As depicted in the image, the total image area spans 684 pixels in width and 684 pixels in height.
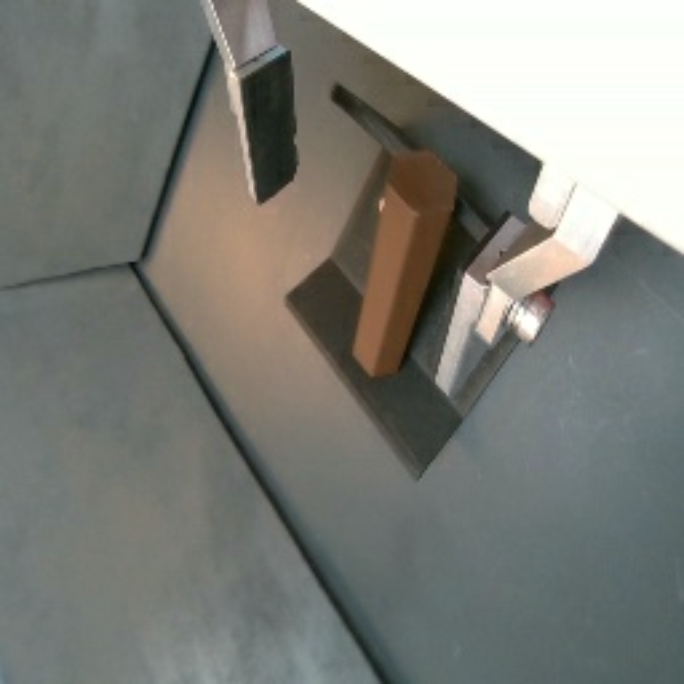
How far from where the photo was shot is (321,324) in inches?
10.49

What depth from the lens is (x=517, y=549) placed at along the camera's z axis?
245mm

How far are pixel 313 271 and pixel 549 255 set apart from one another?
20.0cm

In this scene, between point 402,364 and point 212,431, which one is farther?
point 212,431

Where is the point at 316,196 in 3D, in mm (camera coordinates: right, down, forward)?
(-13, -78, 298)

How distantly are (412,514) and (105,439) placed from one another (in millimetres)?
259

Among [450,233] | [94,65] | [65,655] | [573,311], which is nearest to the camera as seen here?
[573,311]

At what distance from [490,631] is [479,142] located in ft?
0.729

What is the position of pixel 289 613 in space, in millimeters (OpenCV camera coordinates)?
(-33, 150, 305)

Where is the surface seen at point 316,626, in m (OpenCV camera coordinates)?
(-0.013, 0.155, 0.301)

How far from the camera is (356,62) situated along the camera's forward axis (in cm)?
27.3

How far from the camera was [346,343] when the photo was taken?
0.263 m

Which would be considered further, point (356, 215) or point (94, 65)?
point (94, 65)

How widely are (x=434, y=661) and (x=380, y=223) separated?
0.226m

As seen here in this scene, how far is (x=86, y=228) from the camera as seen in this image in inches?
15.20

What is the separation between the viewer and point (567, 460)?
0.227 m

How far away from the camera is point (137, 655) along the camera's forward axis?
0.973 ft

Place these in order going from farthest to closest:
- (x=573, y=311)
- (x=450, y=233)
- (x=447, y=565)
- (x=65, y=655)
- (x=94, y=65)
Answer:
1. (x=94, y=65)
2. (x=65, y=655)
3. (x=447, y=565)
4. (x=450, y=233)
5. (x=573, y=311)

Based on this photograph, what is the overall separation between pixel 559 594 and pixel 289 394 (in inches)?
7.95

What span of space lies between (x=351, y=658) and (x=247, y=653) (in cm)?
7.5

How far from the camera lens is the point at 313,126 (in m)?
0.294

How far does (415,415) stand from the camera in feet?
0.812

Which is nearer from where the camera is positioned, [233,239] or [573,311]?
[573,311]
